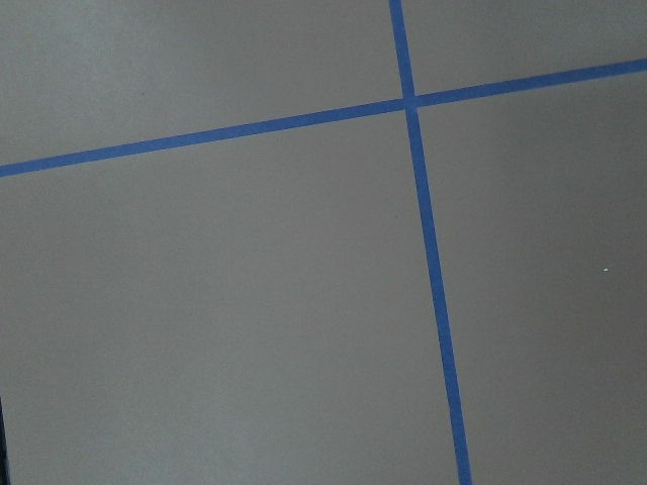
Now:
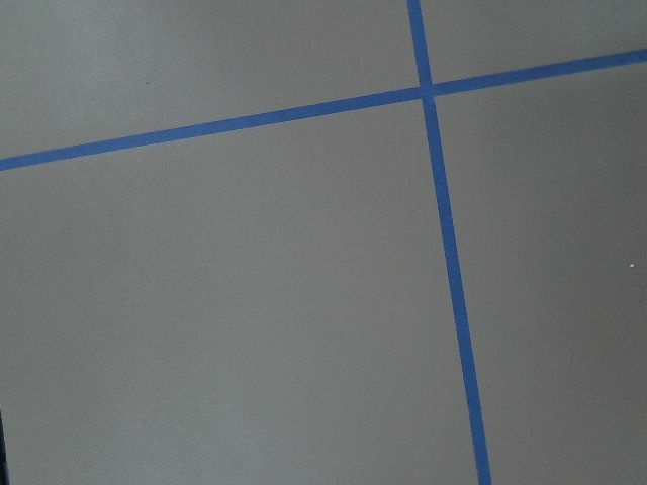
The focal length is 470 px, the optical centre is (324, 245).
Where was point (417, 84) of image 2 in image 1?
[400, 96]
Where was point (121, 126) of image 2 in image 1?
[119, 135]
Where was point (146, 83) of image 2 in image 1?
[142, 93]
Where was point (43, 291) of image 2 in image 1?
[44, 292]
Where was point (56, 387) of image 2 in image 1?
[55, 384]
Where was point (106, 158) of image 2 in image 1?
[104, 165]
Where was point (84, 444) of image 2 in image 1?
[82, 439]
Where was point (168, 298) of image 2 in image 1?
[163, 299]
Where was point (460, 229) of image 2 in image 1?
[441, 235]
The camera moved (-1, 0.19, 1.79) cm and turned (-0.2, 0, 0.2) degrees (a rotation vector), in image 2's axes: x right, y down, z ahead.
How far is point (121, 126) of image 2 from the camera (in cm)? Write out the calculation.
Same point in image 1: (119, 135)
Lens distortion: small
Without the rotation = (119, 135) rotated by (0.2, 0, -0.2) degrees = (118, 134)
Parallax in y = 134 - 126 = 8 px, too small to triangulate
Depth by eye ≈ 39.9 cm
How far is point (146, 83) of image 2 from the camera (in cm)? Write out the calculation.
Same point in image 1: (142, 93)
Lens distortion: small
Without the rotation = (142, 93) rotated by (0.2, 0, -0.2) degrees = (141, 92)
Parallax in y = 92 - 83 = 9 px, too small to triangulate
Depth by eye ≈ 39.7 cm
